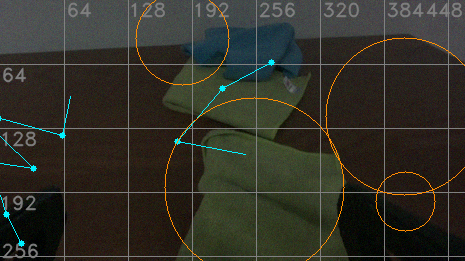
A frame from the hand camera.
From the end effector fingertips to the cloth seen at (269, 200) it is 187 mm.
